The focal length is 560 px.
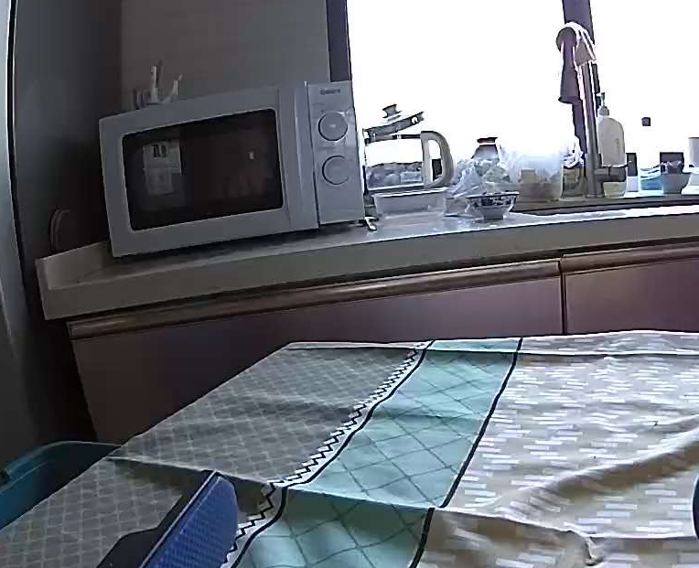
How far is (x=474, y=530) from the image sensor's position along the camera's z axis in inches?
9.17

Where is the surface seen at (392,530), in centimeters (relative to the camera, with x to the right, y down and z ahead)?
(1.7, 11.7, 24.8)

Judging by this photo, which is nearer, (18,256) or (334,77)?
(18,256)

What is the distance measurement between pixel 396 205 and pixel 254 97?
1.133 feet

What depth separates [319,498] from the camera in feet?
0.911

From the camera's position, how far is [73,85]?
2.958ft

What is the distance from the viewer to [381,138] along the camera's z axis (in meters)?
1.227

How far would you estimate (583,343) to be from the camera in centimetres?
46.1

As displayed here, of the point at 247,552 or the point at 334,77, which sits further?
the point at 334,77

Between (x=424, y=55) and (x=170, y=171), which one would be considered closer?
(x=170, y=171)

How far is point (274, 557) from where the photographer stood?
23.9cm

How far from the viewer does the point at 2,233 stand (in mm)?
649

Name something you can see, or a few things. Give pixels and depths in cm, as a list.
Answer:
- tablecloth (594, 509): 23.8 cm

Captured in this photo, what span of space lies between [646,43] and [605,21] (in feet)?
0.508

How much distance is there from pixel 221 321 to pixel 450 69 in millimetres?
984

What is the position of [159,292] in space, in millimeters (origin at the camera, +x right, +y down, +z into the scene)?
(-259, 8, 734)

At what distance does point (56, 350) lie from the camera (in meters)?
0.756

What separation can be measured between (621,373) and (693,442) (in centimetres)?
13.5
